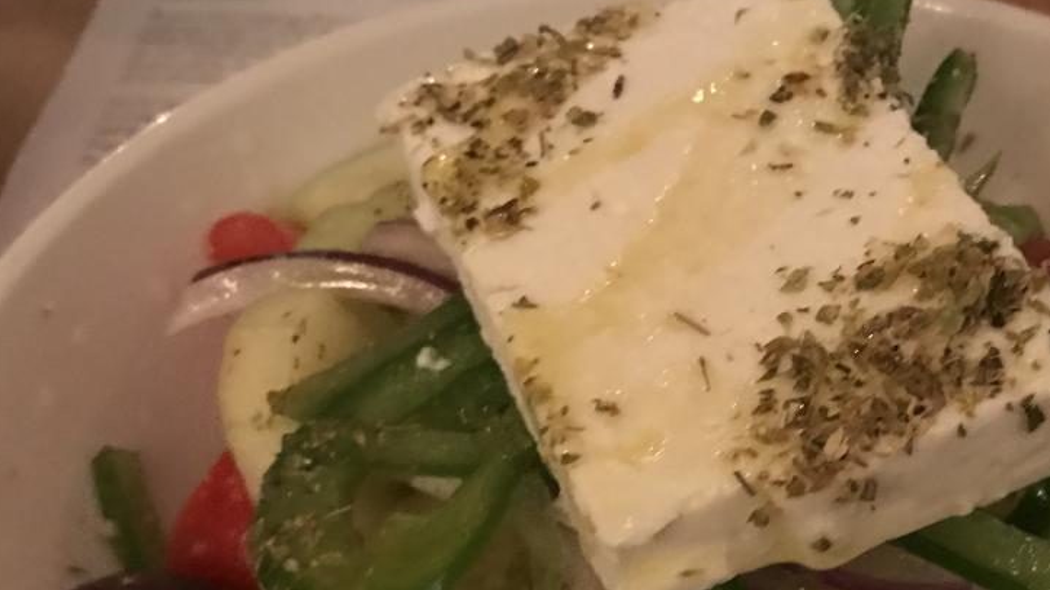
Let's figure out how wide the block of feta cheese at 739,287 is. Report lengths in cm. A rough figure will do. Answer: 6
